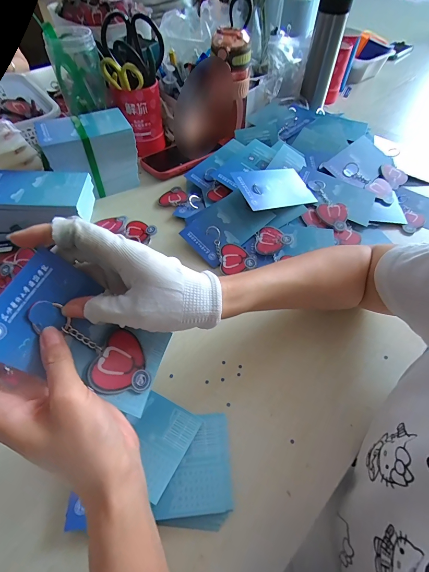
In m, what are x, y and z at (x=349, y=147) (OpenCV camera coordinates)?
(0.266, -0.273, 0.577)

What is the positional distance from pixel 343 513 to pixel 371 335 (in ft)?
0.63

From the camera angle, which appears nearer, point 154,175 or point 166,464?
point 166,464

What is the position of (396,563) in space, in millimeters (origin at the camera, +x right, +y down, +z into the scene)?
(132, 202, 213)

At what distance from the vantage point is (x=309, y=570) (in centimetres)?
30.7

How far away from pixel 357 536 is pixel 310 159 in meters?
0.54

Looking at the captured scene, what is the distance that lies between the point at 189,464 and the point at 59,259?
215mm

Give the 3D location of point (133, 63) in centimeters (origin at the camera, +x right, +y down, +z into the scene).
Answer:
(-13.9, -38.3, 50.6)

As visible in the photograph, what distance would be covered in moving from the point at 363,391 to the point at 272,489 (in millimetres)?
149

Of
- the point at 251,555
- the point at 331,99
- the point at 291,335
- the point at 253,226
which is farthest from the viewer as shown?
the point at 331,99

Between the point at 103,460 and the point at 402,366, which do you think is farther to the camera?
the point at 402,366

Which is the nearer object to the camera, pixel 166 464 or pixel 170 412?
pixel 166 464

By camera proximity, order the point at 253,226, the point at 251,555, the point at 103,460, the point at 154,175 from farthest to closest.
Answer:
the point at 154,175 → the point at 253,226 → the point at 251,555 → the point at 103,460

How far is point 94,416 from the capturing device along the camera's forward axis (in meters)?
0.18

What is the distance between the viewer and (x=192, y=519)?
0.826 ft

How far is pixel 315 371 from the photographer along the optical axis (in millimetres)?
348

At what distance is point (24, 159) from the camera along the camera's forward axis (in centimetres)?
46.5

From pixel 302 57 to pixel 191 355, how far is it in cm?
83.1

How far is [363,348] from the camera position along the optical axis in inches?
14.23

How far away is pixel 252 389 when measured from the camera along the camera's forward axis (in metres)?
0.33

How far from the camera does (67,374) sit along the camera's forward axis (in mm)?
191

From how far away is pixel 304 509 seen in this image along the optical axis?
0.27 meters

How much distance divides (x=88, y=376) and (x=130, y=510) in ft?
0.30
